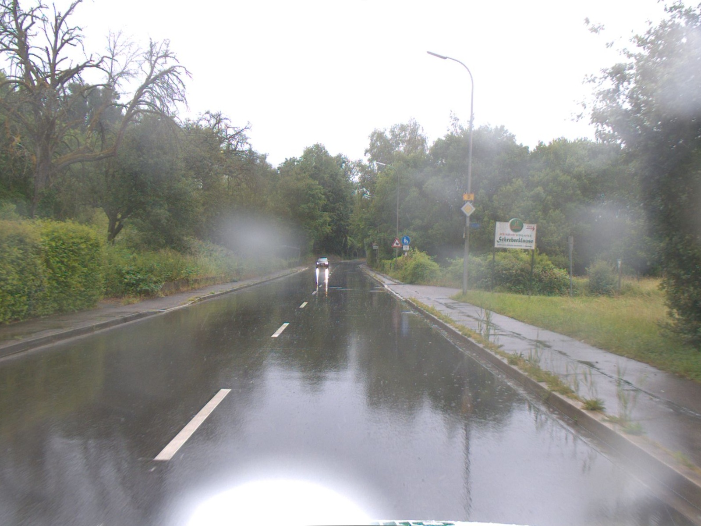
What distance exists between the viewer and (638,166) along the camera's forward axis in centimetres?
1037

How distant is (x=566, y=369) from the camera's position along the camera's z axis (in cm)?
867

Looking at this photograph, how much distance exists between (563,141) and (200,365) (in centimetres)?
5048

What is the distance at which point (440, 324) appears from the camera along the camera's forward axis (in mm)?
17391

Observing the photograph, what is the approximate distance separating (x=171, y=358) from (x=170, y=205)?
706 cm

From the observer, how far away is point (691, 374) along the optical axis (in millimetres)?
8660

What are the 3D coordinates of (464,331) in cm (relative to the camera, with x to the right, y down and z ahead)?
(228, 131, 1412)

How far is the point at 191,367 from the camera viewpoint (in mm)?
33708

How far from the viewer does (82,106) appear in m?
25.5

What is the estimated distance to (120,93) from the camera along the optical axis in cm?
3004

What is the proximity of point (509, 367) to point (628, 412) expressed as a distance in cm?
384

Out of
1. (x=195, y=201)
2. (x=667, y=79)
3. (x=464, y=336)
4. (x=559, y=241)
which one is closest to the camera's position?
(x=667, y=79)

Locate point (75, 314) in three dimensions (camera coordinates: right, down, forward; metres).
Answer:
(-6.54, 1.15, 16.92)

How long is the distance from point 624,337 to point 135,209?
25.5 m

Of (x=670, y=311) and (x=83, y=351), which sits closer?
(x=670, y=311)

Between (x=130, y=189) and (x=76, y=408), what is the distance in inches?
615

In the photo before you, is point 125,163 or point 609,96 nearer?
point 609,96

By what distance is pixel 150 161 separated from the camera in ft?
105

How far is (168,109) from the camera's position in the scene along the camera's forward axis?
28284mm

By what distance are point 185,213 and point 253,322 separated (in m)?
23.8

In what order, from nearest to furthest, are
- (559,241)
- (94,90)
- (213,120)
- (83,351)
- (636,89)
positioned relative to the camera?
(636,89), (83,351), (94,90), (213,120), (559,241)

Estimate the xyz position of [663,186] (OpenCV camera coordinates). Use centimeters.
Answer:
(445, -103, 1000)

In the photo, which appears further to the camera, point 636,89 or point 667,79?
point 636,89
